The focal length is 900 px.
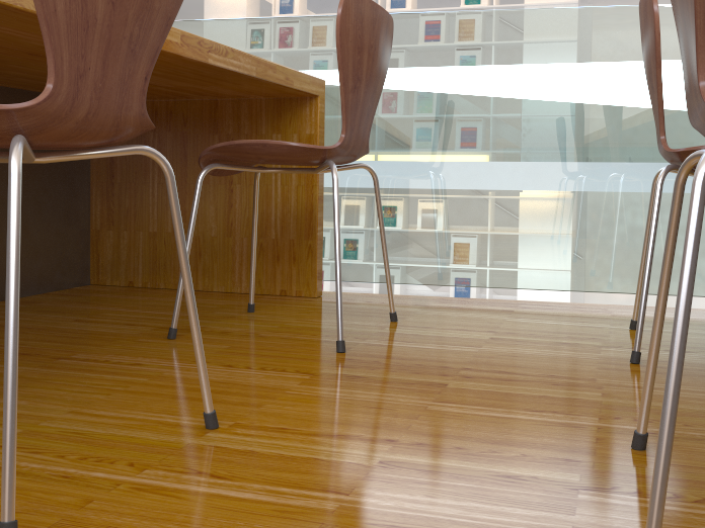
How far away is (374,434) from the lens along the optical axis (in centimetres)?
117

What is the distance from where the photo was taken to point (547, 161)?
245 centimetres

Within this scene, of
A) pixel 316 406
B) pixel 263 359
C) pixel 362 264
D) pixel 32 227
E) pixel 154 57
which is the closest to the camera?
pixel 154 57

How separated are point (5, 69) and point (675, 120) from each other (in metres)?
1.67

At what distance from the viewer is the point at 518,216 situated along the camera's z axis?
8.15 feet

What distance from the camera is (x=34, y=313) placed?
2.12 meters

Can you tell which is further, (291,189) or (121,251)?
(121,251)

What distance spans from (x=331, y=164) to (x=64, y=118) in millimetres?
892

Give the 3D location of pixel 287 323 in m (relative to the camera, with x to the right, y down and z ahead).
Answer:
(-0.15, 0.13, 2.05)

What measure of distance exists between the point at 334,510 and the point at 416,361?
0.76m

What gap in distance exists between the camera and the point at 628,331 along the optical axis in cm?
203

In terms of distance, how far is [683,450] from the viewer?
3.71 ft

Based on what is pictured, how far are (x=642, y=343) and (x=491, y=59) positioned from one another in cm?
95

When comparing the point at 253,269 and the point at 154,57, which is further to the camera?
the point at 253,269

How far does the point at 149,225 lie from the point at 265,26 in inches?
26.6

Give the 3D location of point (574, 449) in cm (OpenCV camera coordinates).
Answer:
(27, 23, 112)

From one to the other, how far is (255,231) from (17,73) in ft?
2.13

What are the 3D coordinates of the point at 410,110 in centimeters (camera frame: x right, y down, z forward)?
(16, -43, 252)

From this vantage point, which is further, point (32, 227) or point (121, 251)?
point (121, 251)

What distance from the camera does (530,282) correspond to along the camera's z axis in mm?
2493

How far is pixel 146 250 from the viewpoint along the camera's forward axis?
2.63 m

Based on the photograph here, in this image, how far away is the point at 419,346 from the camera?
1.79 meters

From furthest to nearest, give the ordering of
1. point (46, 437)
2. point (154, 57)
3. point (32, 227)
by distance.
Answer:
point (32, 227), point (46, 437), point (154, 57)
